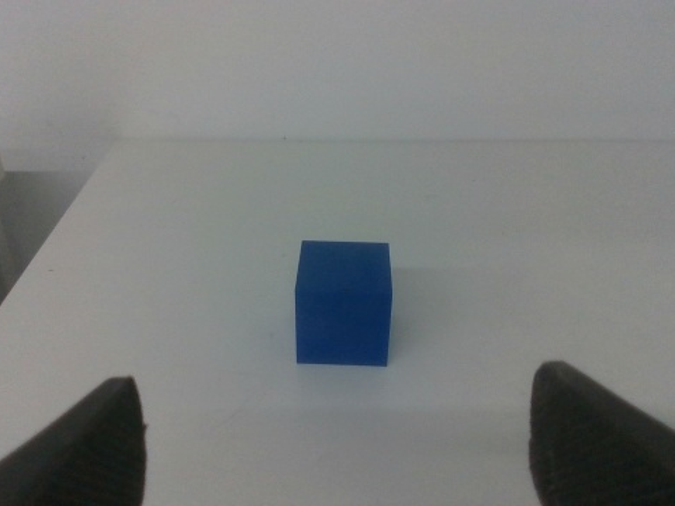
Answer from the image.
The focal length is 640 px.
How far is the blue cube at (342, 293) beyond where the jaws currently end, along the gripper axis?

194 millimeters more.

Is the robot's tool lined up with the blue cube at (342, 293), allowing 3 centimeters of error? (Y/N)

N

